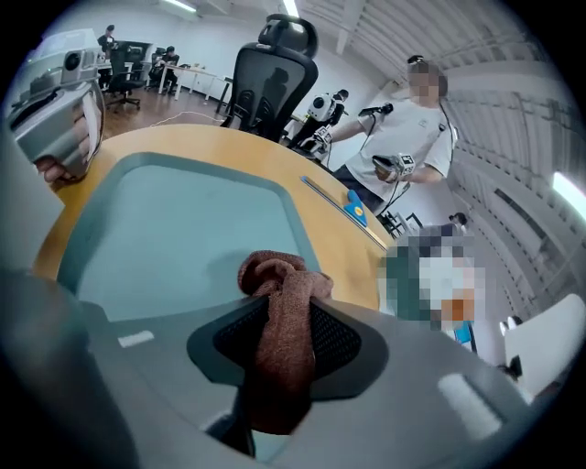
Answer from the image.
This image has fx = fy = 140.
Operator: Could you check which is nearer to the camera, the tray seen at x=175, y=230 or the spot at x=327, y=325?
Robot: The spot at x=327, y=325 is in front.
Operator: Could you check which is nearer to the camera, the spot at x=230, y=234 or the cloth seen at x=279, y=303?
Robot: The cloth seen at x=279, y=303 is in front.
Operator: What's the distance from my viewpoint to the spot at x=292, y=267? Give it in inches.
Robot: The spot at x=292, y=267 sits about 4.6 in away.
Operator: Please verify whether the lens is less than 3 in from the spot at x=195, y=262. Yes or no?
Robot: No
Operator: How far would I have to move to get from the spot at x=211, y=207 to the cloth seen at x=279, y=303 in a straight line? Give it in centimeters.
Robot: Roughly 12.5 cm.
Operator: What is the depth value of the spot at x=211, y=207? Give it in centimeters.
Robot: About 14.3 cm from the camera.
